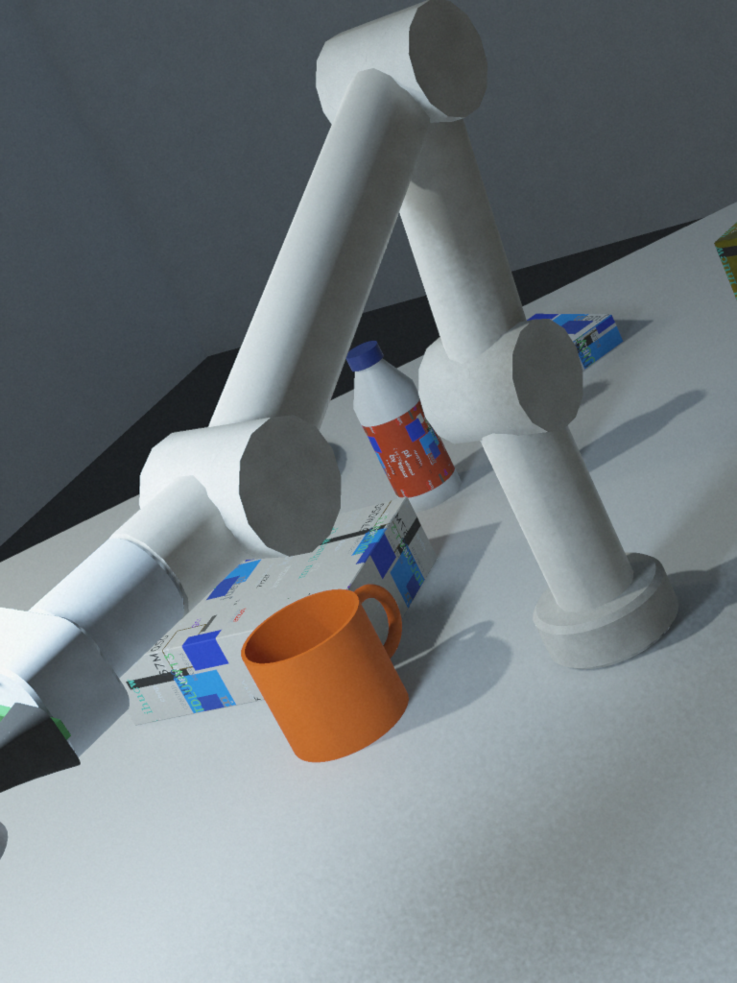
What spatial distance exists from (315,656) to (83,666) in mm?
377

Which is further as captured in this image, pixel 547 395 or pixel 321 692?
pixel 321 692

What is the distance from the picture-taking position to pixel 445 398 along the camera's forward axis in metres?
1.07

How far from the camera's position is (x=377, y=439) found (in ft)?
4.80

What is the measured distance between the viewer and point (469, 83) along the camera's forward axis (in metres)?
1.02

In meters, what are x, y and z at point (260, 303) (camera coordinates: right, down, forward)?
(-0.059, -0.102, 0.931)

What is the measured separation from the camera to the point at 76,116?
525.4 cm

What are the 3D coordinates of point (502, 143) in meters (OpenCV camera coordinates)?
(0.365, -0.949, 4.678)

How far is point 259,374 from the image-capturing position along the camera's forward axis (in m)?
0.89

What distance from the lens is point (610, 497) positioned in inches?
52.66

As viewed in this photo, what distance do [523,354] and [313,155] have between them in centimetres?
403.9

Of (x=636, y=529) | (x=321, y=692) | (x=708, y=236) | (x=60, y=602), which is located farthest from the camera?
(x=708, y=236)

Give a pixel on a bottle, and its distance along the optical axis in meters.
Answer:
[400, 430], 1.453 meters

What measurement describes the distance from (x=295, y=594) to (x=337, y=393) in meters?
3.33

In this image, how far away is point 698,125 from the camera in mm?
4400

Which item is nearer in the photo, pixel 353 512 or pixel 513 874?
pixel 513 874

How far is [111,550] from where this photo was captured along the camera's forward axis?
823 mm

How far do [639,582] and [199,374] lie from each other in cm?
437.0
